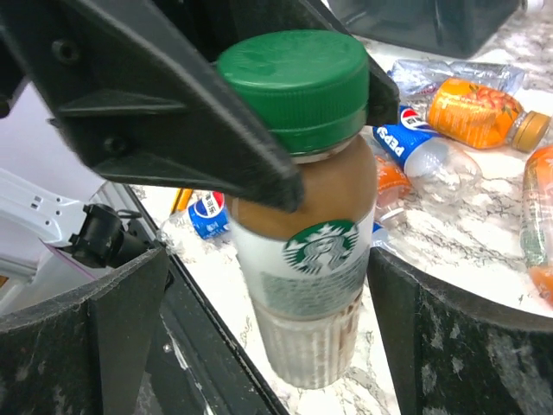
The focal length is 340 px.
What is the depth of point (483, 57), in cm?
45.7
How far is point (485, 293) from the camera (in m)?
0.333
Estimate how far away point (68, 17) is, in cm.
9.1
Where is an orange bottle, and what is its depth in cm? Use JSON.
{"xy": [471, 112], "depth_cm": 36.8}
